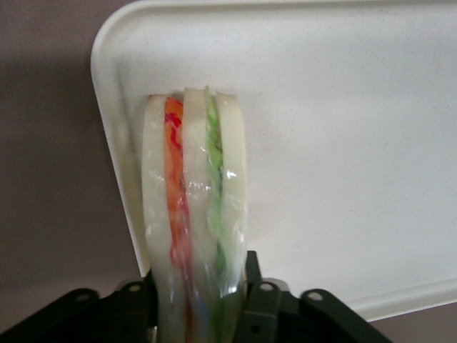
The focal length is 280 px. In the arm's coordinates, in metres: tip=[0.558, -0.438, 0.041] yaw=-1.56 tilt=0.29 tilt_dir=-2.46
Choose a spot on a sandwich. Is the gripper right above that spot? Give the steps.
Sandwich: pixel (193, 200)
Where the gripper would land: (203, 229)
Offset right in the image: about -0.008 m
Offset up in the image: about 0.059 m
Image right, in the arm's axes = (cos(yaw), sin(yaw)) = (cos(-1.56), sin(-1.56)) = (0.011, -1.000)
Image up, in the arm's axes = (-sin(yaw), cos(yaw)) = (1.000, 0.011)
Move = offset right * image right + offset up * image up = -0.008 * (0.011, -1.000) + 0.059 * (1.000, 0.011) = (0.059, 0.009) m
Goal = tip + move = (0.558, -0.438) + (0.059, 0.009) = (0.617, -0.429) m
Length of the move = sqrt(0.059^2 + 0.009^2) = 0.060 m
Lined up (within 0.02 m)? 0.060 >= 0.02, so no
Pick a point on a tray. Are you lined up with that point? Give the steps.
Tray: pixel (343, 143)
Where the gripper would land: (203, 229)
Offset right in the image: about 0.098 m
Offset up in the image: about 0.058 m
Image right, in the arm's axes = (cos(yaw), sin(yaw)) = (cos(-1.56), sin(-1.56)) = (0.011, -1.000)
Image up, in the arm's axes = (-sin(yaw), cos(yaw)) = (1.000, 0.011)
Move = offset right * image right + offset up * image up = 0.098 * (0.011, -1.000) + 0.058 * (1.000, 0.011) = (0.059, -0.097) m
Goal = tip + move = (0.558, -0.438) + (0.059, -0.097) = (0.617, -0.535) m
Length of the move = sqrt(0.059^2 + (-0.097)^2) = 0.114 m
Lined up (within 0.02 m)? 0.114 >= 0.02, so no
